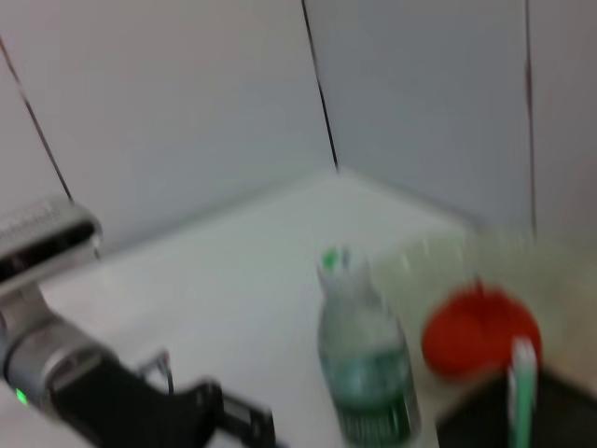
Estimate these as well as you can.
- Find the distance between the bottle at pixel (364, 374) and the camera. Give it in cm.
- 36.1 centimetres
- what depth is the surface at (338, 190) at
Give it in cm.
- 86.8 centimetres
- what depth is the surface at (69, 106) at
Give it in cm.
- 75.5 centimetres
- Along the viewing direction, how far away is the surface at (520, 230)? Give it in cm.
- 62.8 centimetres
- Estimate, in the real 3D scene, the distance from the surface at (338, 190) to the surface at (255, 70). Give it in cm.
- 21.7 centimetres
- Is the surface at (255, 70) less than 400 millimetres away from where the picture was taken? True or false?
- False
